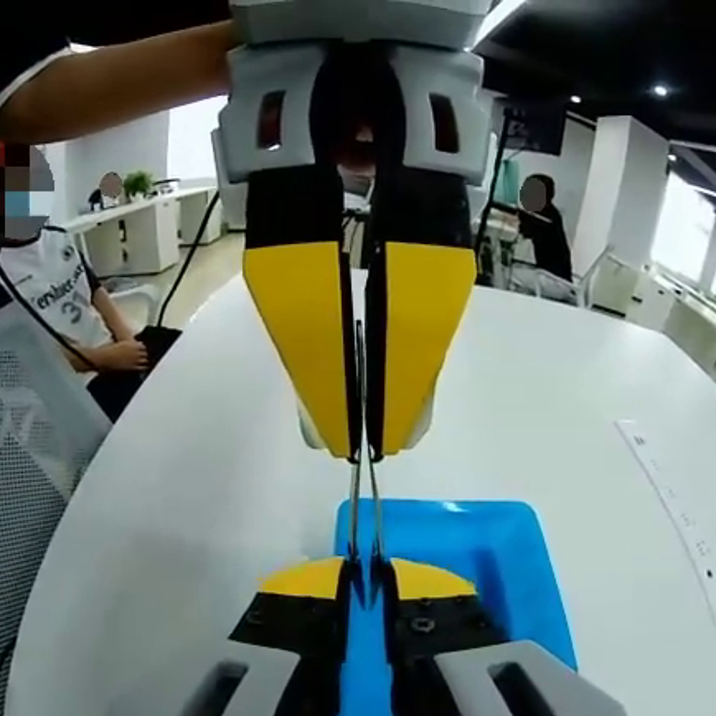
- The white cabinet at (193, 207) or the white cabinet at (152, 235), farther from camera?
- The white cabinet at (193, 207)
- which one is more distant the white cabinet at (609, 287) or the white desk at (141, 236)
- The white cabinet
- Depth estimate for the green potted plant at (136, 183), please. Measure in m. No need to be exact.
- Approximately 2.40 m
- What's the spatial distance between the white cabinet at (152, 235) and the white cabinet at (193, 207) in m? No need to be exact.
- Approximately 0.91 m
